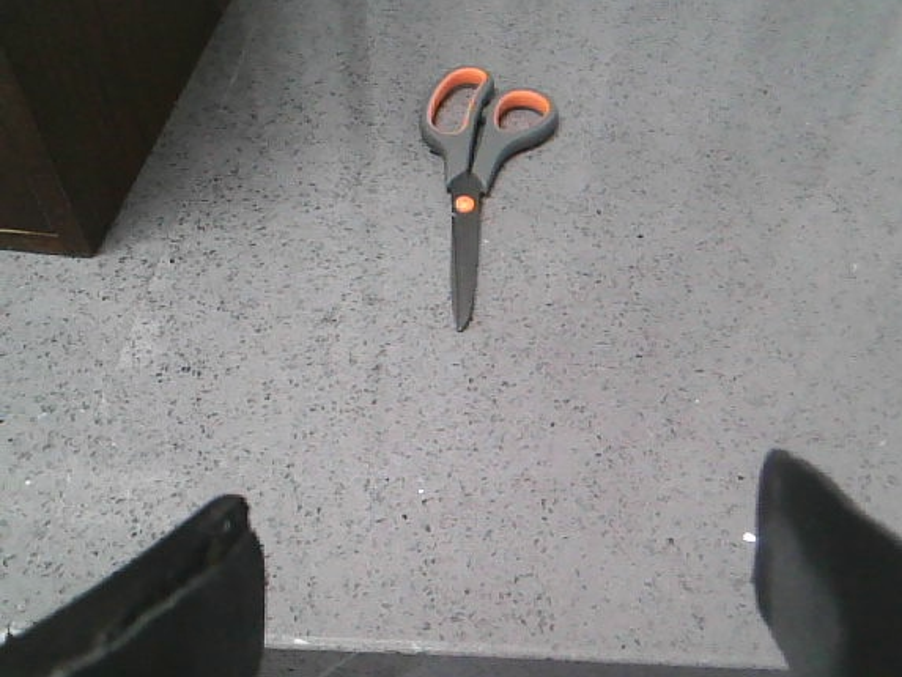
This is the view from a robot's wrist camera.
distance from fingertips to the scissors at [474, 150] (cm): 35
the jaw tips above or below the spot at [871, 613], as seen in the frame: above
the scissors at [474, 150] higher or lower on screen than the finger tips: higher
